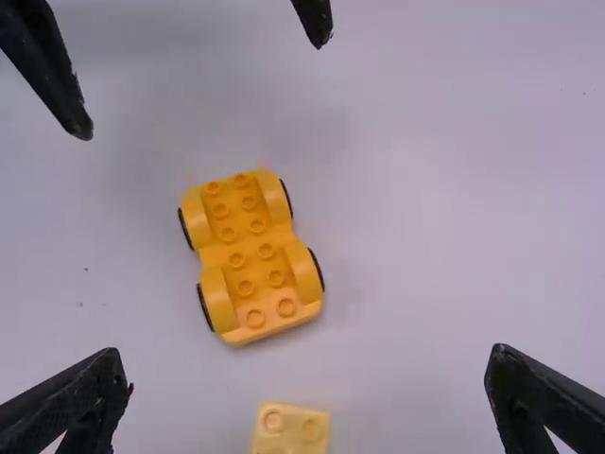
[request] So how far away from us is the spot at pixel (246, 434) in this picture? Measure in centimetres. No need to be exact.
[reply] Close to 17 centimetres.
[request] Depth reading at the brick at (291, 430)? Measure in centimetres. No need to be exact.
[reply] About 16 centimetres.
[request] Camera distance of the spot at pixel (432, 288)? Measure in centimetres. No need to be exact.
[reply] The camera is 21 centimetres from the spot at pixel (432, 288).
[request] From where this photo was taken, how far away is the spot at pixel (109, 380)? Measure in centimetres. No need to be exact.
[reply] That's 9 centimetres.
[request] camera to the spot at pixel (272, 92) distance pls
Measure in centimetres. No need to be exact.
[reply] Close to 28 centimetres.
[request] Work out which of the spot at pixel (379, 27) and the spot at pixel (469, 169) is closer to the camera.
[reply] It's the spot at pixel (469, 169).
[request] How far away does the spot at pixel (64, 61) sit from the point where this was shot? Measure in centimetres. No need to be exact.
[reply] About 13 centimetres from the camera.
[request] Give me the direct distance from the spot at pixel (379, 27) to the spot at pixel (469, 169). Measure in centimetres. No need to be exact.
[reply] They're about 16 centimetres apart.
